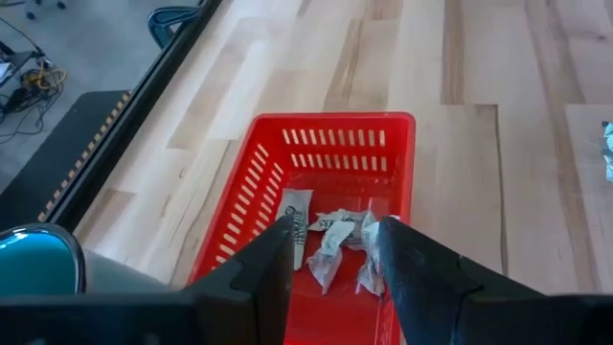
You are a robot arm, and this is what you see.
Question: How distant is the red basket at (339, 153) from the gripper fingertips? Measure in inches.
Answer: 5.0

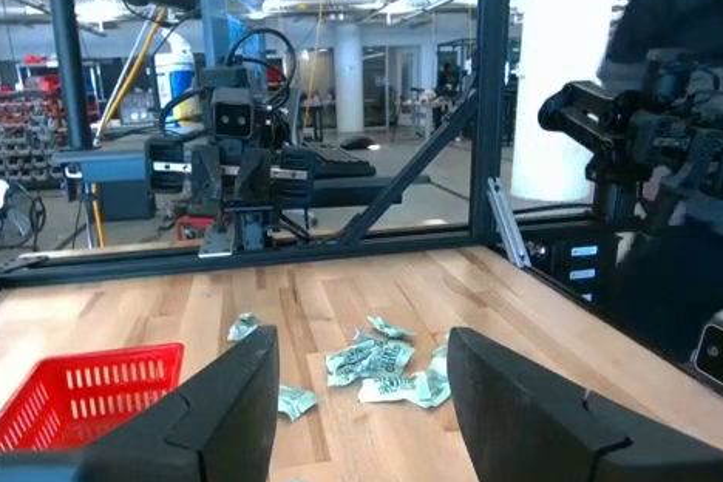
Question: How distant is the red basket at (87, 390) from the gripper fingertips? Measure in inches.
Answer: 11.8

